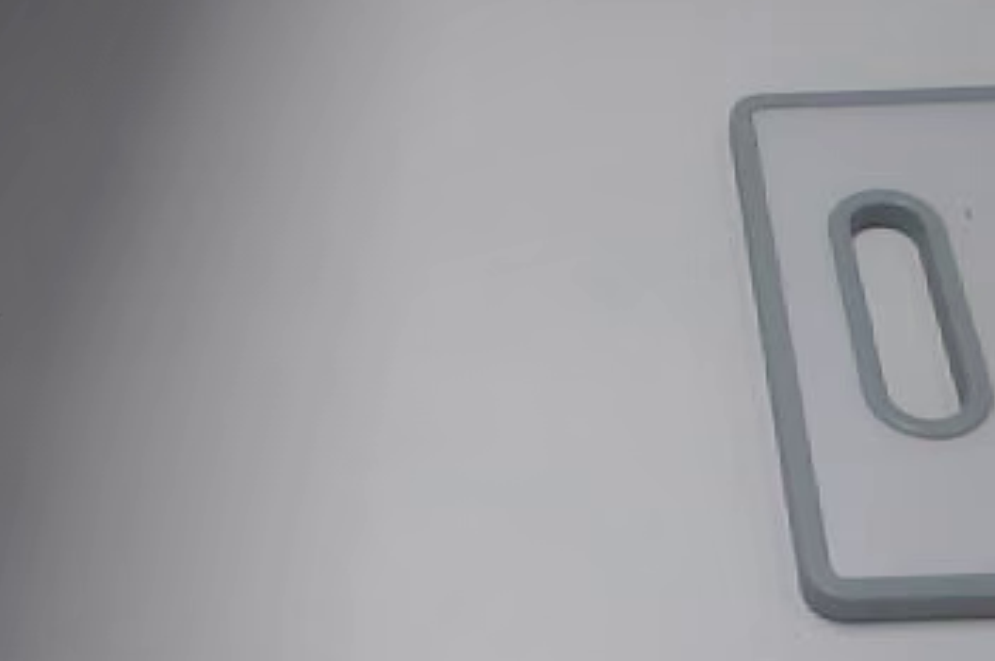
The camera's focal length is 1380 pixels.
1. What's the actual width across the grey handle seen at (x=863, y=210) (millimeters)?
40 millimeters.
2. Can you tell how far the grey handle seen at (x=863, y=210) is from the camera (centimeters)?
49.2 centimeters.
